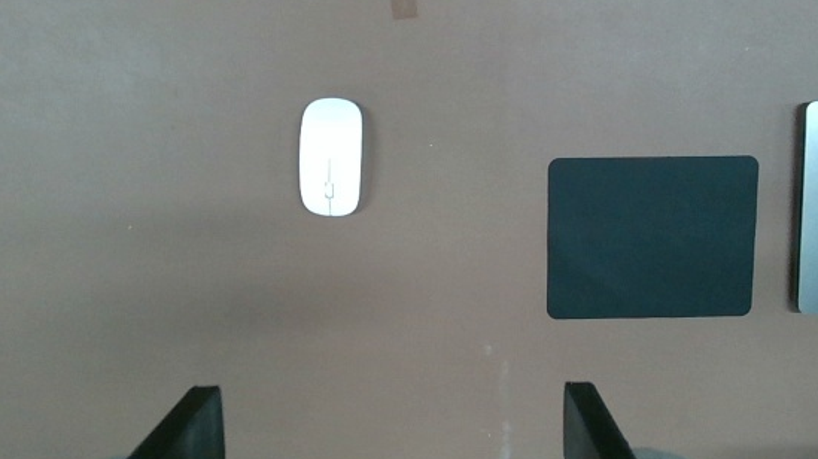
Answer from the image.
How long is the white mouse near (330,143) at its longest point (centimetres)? 11.1 cm
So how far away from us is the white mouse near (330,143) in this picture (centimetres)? 54.3 cm
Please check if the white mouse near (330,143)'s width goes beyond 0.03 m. yes
